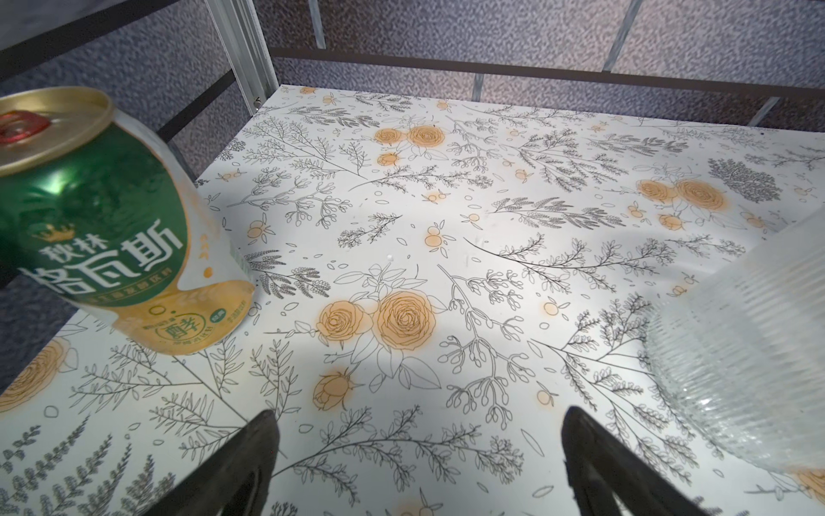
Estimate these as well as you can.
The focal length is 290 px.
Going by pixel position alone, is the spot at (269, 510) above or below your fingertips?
The spot at (269, 510) appears below the fingertips in the image.
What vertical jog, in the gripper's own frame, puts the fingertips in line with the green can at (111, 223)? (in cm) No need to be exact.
Jog 5 centimetres up.
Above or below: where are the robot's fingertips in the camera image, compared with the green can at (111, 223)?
In the camera image, the robot's fingertips are below the green can at (111, 223).
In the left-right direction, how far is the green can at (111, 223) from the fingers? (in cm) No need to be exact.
11 centimetres left or so.
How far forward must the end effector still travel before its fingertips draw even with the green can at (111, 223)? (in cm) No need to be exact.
That'd be 3 centimetres.
